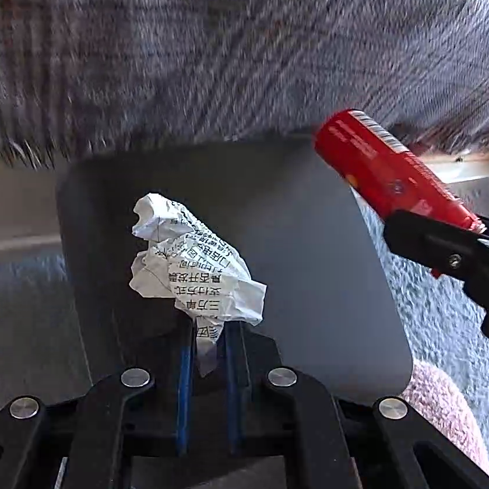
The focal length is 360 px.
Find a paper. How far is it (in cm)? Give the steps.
Position in the image: (187, 264)
Endpoints: (160, 297), (226, 242)
Size in pixels = √((226 − 160)² + (297 − 242)²) = 86 px
Physical size ≈ 2.7 cm
Depth = focal length × physical size / size in pixels = 360 × 2.7 / 86 = 11.3 cm
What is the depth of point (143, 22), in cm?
13.0
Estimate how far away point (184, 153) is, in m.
0.219
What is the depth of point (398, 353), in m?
0.197
